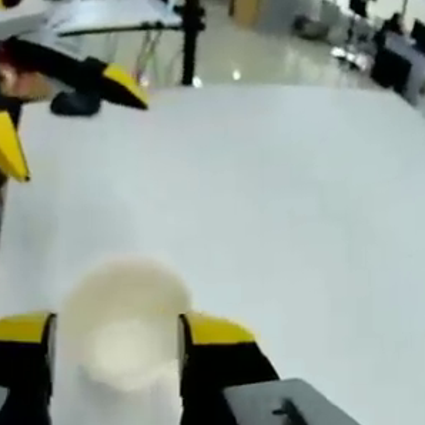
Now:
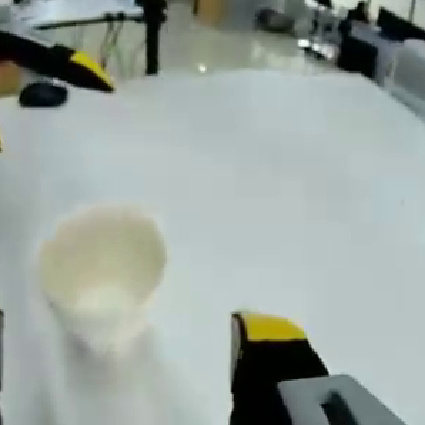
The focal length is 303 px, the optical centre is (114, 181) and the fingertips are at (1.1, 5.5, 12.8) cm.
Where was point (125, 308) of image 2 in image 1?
[145, 356]
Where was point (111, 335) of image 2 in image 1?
[133, 384]
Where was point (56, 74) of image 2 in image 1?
[87, 88]
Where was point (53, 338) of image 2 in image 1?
[74, 378]
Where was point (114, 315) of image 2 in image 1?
[135, 363]
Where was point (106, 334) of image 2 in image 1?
[126, 379]
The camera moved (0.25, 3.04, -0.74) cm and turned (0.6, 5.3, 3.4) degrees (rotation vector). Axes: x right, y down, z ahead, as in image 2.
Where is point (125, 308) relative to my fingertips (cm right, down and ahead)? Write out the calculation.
Same point in image 1: (145, 356)
Lens distortion: too large to triangulate
Estimated depth ≈ 13.4 cm
Right of the camera ≈ 0.5 cm
Down from the camera ≈ 6.0 cm
From the fingertips = (right, down, depth) − fingertips = (0.5, 6.0, 13.4) − (1.1, 5.5, 12.8) = (-0.6, 0.5, 0.6) cm
Would the fingertips close on that exact spot? maybe
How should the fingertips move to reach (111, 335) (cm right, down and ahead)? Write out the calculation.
Same point in image 1: (133, 384)
Lens distortion: too large to triangulate
Estimated depth ≈ 16.2 cm
Right of the camera ≈ -0.1 cm
Down from the camera ≈ 9.1 cm
From the fingertips = (right, down, depth) − fingertips = (-0.1, 9.1, 16.2) − (1.1, 5.5, 12.8) = (-1.2, 3.6, 3.4) cm
Would the fingertips close on that exact spot? no
